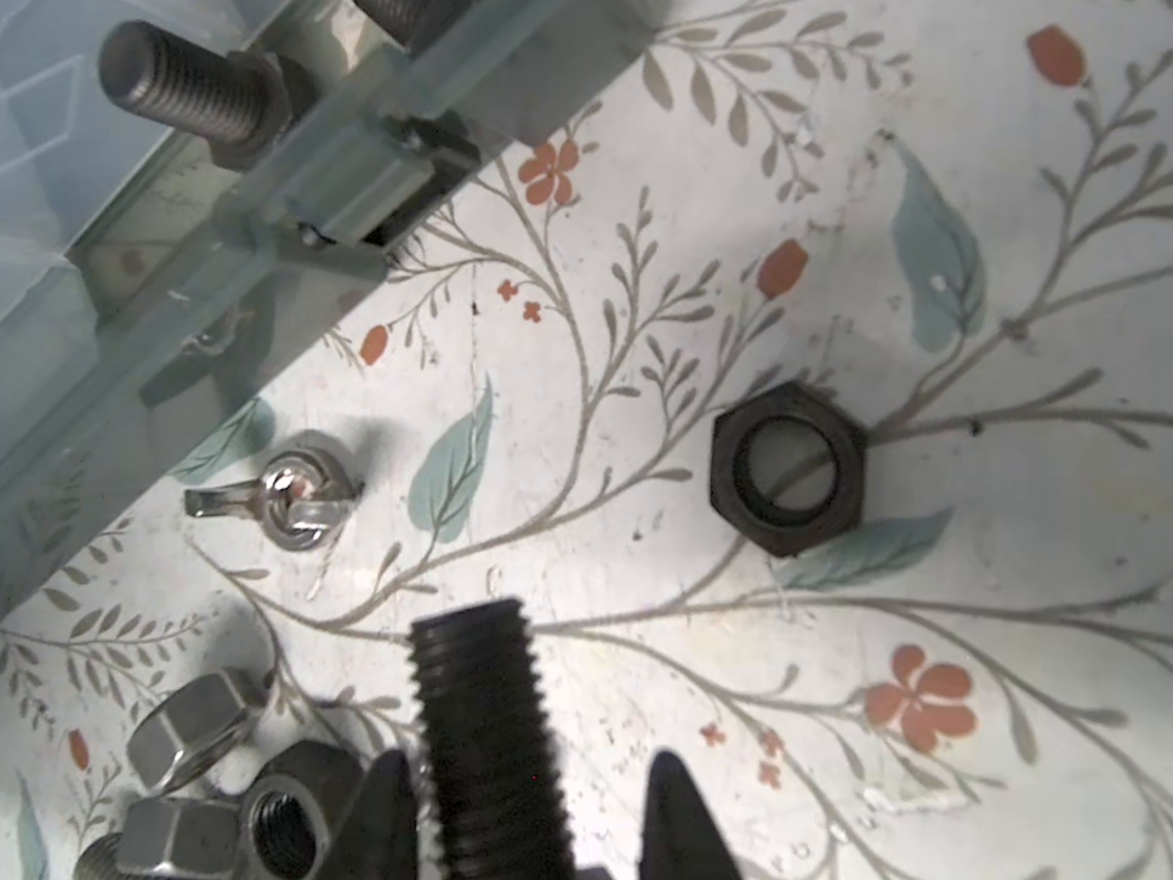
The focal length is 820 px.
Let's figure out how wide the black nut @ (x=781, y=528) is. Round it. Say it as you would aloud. Two centimetres.
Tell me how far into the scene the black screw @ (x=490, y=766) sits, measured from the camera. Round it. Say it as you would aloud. Nine centimetres.
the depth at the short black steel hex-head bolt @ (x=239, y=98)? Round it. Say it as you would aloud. Seventeen centimetres.
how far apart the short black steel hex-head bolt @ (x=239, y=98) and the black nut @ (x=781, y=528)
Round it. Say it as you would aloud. Thirteen centimetres.
